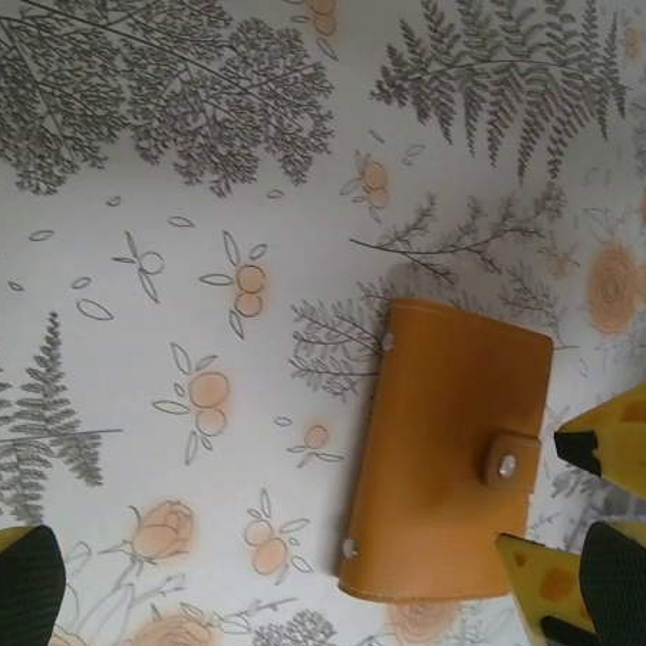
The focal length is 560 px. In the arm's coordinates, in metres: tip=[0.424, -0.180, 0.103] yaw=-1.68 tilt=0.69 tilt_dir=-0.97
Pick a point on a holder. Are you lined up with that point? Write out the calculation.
Holder: pixel (448, 452)
Going straight down, the gripper lands at: (167, 456)
Gap right in the picture ≈ 0.093 m
Gap up in the picture ≈ -0.007 m
Picture right, in the arm's axes = (cos(yaw), sin(yaw)) = (cos(-1.68), sin(-1.68)) = (-0.109, -0.994)
Picture up, in the arm's axes = (-sin(yaw), cos(yaw)) = (0.994, -0.109)
Move = gap right × picture right + gap up × picture up = 0.093 × (-0.109, -0.994) + (-0.007) × (0.994, -0.109) = (-0.017, -0.092) m
New position = tip + move = (0.424, -0.180) + (-0.017, -0.092) = (0.407, -0.272) m
Length of the move = √((-0.017)² + (-0.092)²) = 0.094 m
Lined up (within 0.02 m)? 0.094 ≥ 0.02, so no
